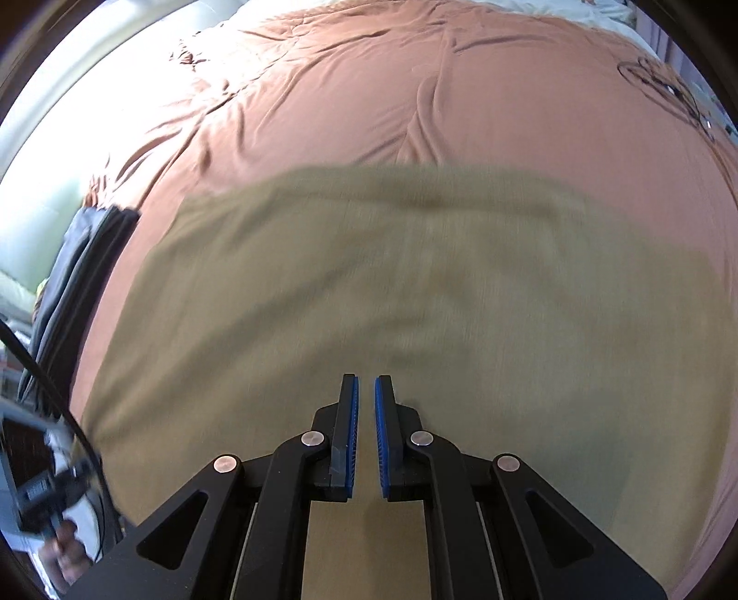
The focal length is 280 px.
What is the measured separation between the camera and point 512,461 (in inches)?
2.70

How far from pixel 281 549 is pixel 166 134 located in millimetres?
701

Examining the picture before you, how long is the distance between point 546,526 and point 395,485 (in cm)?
4.5

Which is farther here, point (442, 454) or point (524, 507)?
point (442, 454)

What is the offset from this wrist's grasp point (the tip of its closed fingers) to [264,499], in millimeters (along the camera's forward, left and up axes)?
(-72, 25, -9)

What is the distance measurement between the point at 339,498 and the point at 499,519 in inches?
1.75

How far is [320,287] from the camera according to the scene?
0.628ft

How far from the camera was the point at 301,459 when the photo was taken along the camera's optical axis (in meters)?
0.072

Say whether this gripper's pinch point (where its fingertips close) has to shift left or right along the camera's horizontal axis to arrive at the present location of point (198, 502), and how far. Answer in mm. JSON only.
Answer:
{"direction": "left", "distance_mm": 45}

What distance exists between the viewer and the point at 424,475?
72 millimetres

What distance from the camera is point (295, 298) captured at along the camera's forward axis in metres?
0.191

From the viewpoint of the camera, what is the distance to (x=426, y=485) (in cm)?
7.0

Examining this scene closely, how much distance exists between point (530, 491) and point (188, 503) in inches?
3.50

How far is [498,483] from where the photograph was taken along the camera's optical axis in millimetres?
63

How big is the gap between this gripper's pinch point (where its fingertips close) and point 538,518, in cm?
9.0

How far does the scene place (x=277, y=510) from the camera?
0.178ft

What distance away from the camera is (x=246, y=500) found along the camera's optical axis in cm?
6.6

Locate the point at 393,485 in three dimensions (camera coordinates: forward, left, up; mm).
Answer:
(69, -8, -47)

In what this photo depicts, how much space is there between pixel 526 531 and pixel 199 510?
0.267 feet

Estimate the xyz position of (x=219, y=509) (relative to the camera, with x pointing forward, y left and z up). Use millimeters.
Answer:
(53, 35, -48)

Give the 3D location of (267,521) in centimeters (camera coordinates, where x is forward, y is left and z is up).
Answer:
(5.1, 2.2, -4.7)
